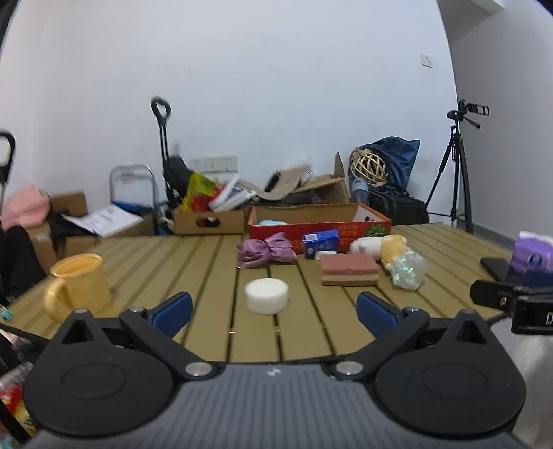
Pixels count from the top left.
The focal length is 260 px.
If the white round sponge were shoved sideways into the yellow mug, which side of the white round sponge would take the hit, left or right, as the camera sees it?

left

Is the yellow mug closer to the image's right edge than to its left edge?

no

